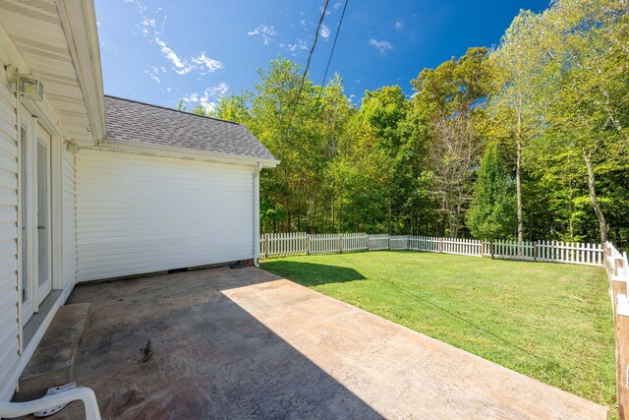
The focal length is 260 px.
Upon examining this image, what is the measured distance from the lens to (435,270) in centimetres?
767

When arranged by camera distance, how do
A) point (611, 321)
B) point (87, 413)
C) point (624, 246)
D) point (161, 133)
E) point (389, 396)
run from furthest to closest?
point (624, 246)
point (161, 133)
point (611, 321)
point (389, 396)
point (87, 413)

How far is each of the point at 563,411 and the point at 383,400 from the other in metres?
1.30

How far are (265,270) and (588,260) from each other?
10759mm

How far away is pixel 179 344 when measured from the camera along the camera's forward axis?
2.81 m

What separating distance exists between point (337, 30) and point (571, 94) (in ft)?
35.1

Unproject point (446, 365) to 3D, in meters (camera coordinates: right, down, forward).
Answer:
(1.27, 1.49, 2.45)

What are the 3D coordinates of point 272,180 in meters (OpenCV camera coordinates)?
(-2.01, -1.42, 12.27)

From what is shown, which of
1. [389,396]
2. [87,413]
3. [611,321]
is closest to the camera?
[87,413]

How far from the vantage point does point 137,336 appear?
2.97 metres

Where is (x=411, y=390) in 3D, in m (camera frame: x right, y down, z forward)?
(0.80, 1.49, 2.12)

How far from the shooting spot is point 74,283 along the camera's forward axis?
473cm

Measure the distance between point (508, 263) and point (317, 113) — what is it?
11146 millimetres

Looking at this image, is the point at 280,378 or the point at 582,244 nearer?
the point at 280,378

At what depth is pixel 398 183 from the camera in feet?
51.7

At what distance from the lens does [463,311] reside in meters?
4.17

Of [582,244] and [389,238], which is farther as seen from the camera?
[389,238]

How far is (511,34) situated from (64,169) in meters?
16.5

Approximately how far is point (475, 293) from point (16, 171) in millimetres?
6880

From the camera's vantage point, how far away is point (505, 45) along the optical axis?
11.6m

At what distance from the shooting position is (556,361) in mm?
2715

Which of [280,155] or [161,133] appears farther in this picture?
[280,155]

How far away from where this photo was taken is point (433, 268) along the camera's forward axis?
26.2 feet
